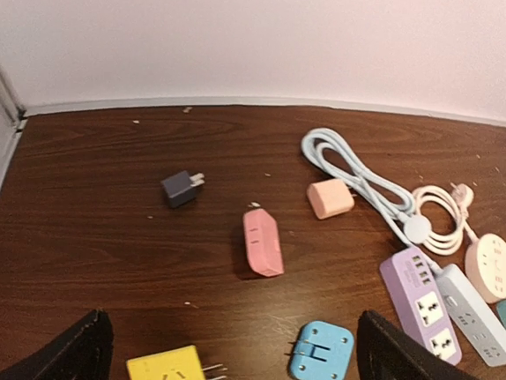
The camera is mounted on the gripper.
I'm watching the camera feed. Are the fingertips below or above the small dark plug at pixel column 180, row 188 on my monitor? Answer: In the 2D image, the fingertips are below the small dark plug at pixel column 180, row 188.
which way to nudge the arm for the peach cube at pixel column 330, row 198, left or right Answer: Pretty sure it's right.
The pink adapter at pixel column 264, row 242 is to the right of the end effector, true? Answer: Yep
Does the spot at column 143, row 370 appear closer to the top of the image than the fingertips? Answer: Nope.
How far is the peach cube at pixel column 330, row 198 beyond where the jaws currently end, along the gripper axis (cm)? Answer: Roughly 23.8 cm ahead of the tips.
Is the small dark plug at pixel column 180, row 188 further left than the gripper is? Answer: Yep
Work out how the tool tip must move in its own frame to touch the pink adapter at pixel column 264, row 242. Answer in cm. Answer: In the end effector's frame, the offset from the fingertips to the pink adapter at pixel column 264, row 242 is 2.8 cm to the right, 8.5 cm down and 16.6 cm forward.
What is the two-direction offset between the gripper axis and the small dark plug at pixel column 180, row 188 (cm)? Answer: It's 6.2 cm to the left and 6.2 cm down.
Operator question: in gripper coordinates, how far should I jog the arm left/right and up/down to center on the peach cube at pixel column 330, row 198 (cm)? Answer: The alignment correction needed for the peach cube at pixel column 330, row 198 in the gripper's own frame is 11.4 cm to the right and 7.7 cm down.
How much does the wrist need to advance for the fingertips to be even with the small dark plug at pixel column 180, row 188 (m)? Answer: Estimated 0.235 m.
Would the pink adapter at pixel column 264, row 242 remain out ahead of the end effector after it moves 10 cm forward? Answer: Yep
